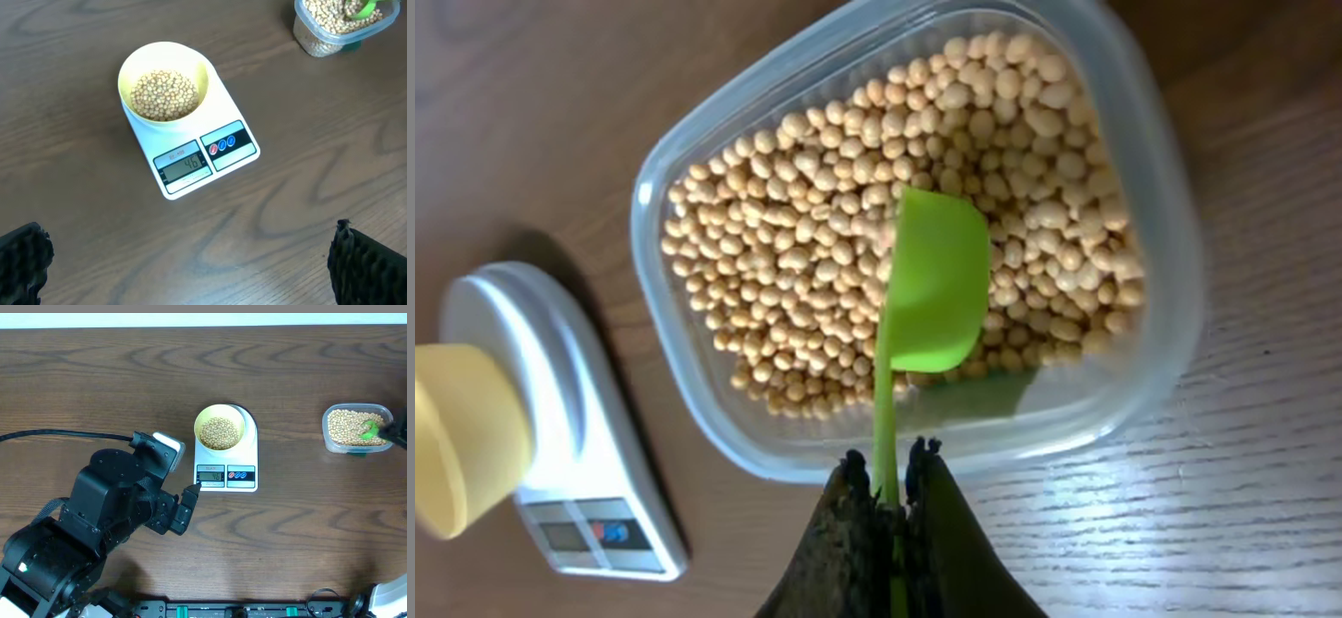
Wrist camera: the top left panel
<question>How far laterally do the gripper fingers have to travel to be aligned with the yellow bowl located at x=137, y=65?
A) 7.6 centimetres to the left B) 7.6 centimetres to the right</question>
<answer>A</answer>
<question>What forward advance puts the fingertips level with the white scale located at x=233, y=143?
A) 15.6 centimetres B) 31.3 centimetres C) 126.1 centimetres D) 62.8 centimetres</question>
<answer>B</answer>
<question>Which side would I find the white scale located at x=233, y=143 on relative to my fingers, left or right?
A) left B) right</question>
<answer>B</answer>
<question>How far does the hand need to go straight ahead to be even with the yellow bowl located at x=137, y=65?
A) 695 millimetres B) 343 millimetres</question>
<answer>B</answer>
